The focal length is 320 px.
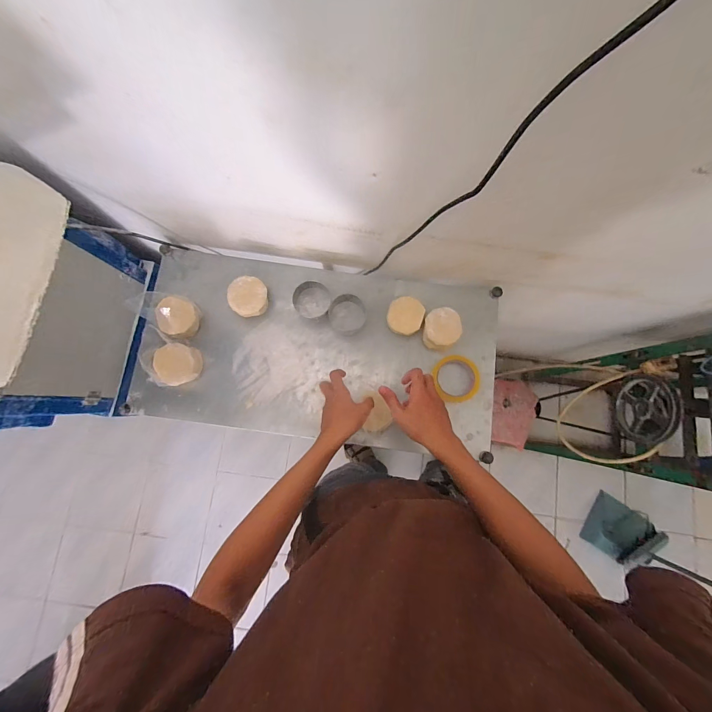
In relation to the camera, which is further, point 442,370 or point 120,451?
point 120,451

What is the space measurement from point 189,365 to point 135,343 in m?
0.257

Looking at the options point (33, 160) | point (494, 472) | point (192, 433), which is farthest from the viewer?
point (494, 472)

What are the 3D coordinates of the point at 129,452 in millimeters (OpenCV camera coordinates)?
(-1024, 437, 1426)

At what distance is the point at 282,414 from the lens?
0.697 metres

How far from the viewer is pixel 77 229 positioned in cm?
61.0

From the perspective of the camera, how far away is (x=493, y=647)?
251mm

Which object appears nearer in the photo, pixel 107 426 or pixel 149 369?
pixel 149 369

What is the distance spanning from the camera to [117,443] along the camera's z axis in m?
1.470

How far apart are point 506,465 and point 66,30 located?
1769 millimetres

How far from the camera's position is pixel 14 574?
1372mm

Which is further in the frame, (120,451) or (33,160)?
(120,451)

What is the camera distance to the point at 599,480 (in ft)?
4.622

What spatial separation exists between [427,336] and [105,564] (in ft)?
6.061

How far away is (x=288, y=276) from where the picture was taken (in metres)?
0.705

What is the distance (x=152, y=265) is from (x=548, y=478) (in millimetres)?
1694

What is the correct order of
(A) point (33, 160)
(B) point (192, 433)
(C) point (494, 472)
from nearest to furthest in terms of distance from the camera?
(A) point (33, 160), (B) point (192, 433), (C) point (494, 472)

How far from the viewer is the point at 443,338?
66.9 centimetres

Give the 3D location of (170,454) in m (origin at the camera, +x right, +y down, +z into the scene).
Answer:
(-0.801, 0.424, 1.359)

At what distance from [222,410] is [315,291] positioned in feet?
1.098

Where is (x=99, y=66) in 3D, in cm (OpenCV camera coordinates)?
(-28.7, -32.4, 35.3)

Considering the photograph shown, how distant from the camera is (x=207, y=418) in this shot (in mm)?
677

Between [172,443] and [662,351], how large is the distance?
5.651 feet
